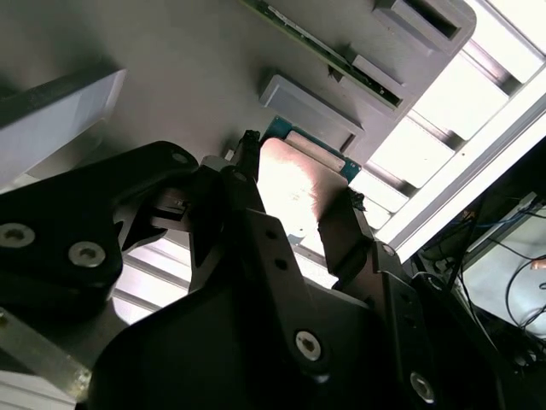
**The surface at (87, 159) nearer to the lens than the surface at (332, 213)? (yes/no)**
No

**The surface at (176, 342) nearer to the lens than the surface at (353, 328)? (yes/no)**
Yes

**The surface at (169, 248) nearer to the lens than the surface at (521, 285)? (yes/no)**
Yes

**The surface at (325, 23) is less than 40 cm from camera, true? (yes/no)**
Yes

